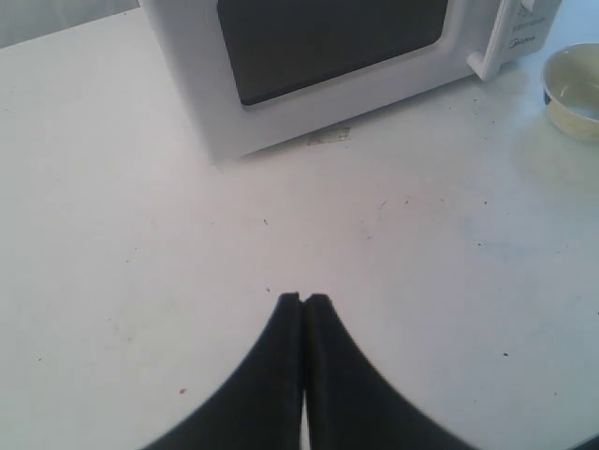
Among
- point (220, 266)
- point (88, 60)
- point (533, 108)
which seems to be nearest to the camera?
point (220, 266)

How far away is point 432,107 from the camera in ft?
1.829

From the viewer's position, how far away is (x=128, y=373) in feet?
1.282

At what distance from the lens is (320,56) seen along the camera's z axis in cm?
43.4

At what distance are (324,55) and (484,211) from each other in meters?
0.219

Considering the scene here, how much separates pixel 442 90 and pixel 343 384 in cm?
55.4

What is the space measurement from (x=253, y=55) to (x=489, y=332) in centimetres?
30.9

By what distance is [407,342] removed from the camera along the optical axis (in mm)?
387

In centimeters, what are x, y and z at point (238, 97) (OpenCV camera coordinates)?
(-5.6, -10.1, 43.4)

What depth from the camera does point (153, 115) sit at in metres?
0.584

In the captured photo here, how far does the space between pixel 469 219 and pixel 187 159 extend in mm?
314

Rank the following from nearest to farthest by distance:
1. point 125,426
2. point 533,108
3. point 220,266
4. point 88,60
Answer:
1. point 125,426
2. point 220,266
3. point 533,108
4. point 88,60

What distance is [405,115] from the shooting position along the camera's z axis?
0.552 metres

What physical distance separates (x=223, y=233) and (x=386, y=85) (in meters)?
0.236

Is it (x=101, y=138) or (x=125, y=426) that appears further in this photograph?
(x=101, y=138)

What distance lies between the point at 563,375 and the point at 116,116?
1.801 ft

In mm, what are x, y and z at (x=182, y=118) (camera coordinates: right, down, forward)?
(-143, -107, 577)

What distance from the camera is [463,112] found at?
1.798ft

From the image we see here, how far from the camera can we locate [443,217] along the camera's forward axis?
461 millimetres

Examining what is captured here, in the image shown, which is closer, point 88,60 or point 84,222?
point 84,222

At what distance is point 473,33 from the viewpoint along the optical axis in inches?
19.21

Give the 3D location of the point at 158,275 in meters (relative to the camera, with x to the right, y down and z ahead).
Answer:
(-0.134, 0.068, 0.445)

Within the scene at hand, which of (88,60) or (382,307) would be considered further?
(88,60)
